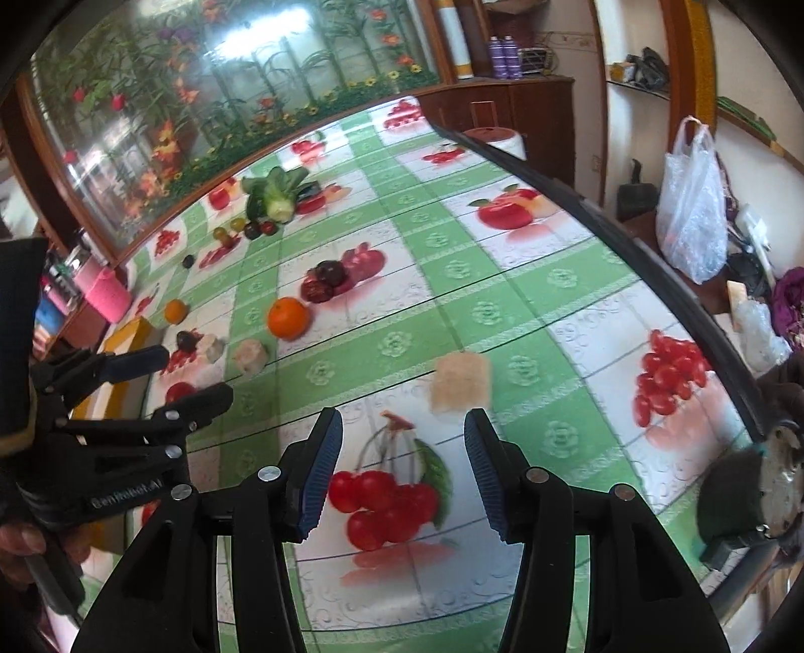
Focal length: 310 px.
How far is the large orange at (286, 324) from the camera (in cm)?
24.7
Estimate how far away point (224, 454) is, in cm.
19.3
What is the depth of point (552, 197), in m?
0.27
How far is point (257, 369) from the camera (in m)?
0.23
